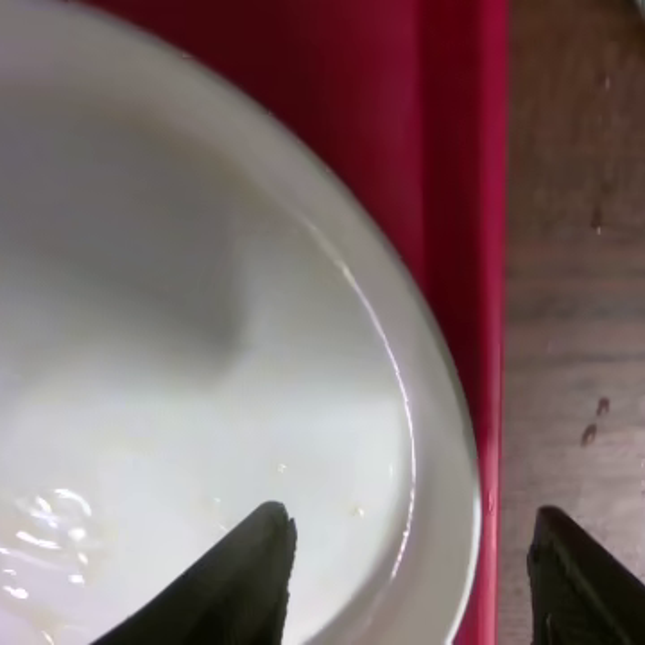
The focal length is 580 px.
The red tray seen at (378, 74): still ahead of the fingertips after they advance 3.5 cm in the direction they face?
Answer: Yep
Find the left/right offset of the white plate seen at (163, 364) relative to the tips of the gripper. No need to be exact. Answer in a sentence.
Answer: Taken left-right from the claw, the white plate seen at (163, 364) is located 5 cm to the left.
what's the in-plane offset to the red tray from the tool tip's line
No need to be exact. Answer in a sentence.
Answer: Centering the claw on the red tray means moving it 1 cm to the left and 7 cm up.
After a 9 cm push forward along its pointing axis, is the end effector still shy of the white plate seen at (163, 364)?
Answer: Nope
